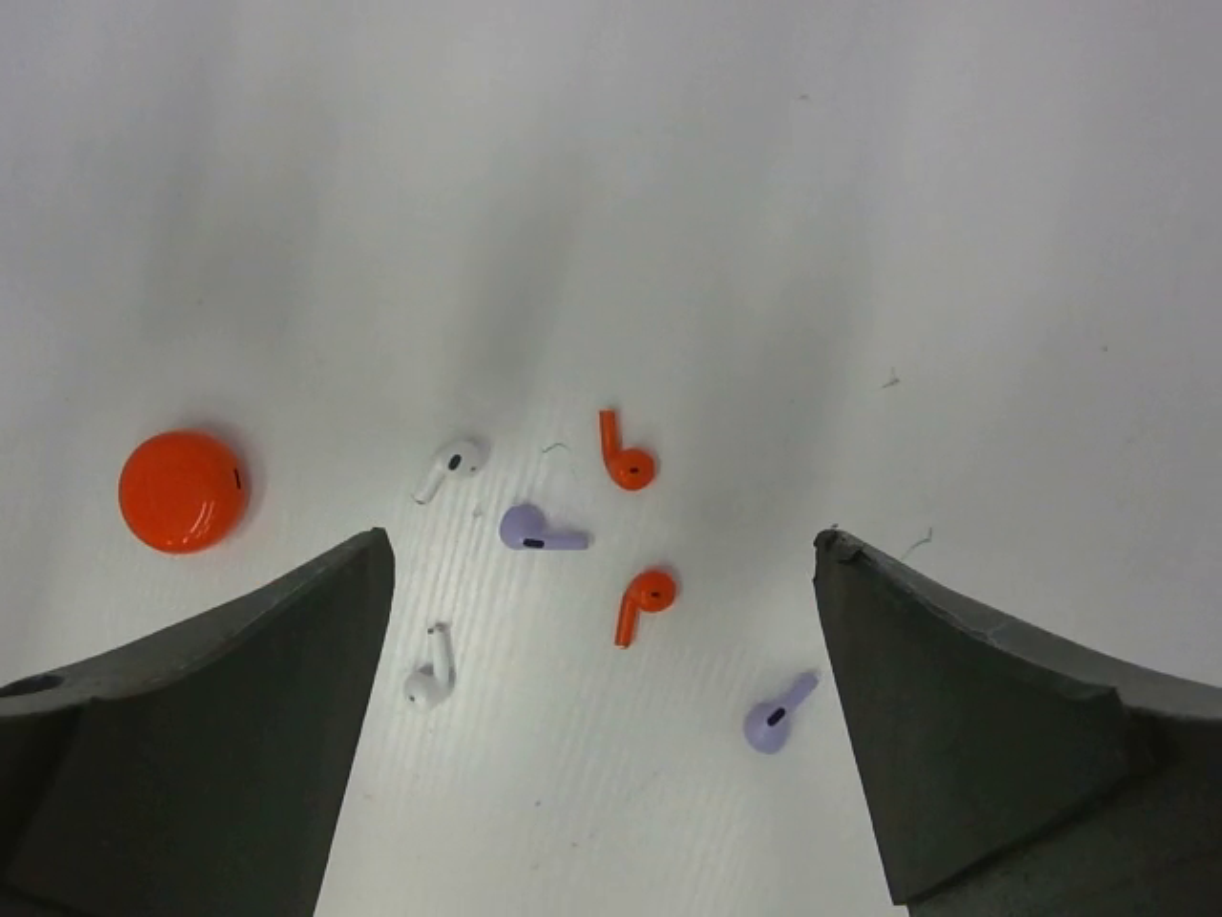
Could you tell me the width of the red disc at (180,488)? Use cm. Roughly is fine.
5 cm
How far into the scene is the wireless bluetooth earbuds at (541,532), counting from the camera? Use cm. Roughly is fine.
28 cm
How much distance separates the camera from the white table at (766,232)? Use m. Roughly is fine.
0.27 m
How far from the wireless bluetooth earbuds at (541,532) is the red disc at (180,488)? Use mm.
141 mm
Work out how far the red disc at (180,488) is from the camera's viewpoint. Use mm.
284 mm
